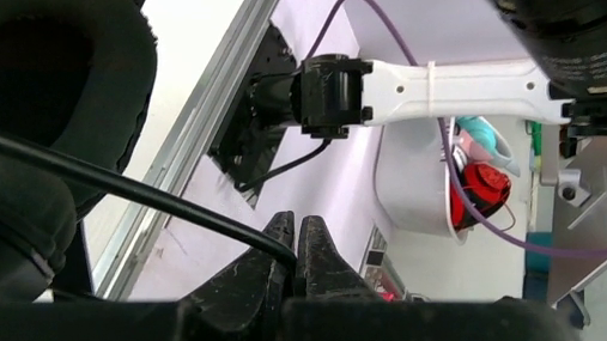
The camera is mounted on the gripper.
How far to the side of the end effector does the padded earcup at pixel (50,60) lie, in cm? left 7.7 cm
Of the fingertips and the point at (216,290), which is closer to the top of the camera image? the fingertips
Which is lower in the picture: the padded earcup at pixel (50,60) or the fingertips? the fingertips
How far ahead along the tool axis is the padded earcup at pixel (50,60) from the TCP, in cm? 3.5 cm
